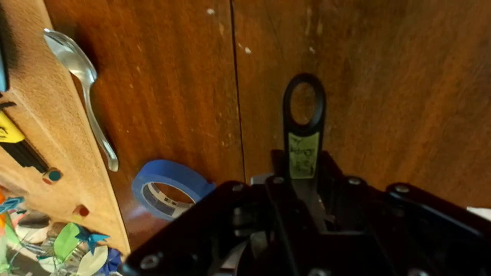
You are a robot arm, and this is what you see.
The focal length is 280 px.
- how far away is the yellow label near 304,145 from the handle near 113,163
I need it in centimetres. Roughly is fine. Number only.
= 31
